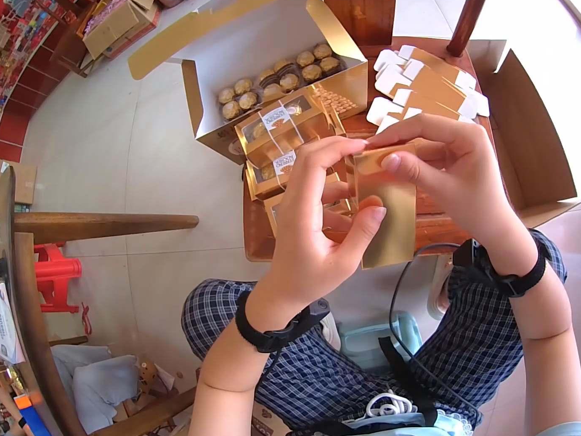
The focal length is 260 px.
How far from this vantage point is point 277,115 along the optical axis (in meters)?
0.259

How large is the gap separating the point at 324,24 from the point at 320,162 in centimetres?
22.9

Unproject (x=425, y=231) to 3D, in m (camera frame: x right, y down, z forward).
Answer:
(0.200, 0.020, 0.347)

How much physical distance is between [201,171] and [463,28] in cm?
94.9

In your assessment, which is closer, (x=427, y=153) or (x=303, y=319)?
(x=427, y=153)

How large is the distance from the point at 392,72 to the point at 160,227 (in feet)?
2.564

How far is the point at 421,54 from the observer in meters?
0.345

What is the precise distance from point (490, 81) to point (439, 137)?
878mm

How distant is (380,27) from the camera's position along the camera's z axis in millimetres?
335

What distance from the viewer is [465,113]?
32.6 centimetres

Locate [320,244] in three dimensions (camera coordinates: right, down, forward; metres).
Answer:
(0.020, 0.018, 0.173)

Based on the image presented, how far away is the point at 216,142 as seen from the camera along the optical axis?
324mm

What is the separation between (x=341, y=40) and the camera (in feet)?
0.832

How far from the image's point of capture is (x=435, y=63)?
0.335 m

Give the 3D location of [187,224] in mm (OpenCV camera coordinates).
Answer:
(-384, 24, 910)

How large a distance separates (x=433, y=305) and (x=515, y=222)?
1.975ft

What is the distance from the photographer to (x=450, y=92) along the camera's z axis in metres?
0.327

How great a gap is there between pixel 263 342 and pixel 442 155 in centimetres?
23.0

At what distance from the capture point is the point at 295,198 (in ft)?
0.553
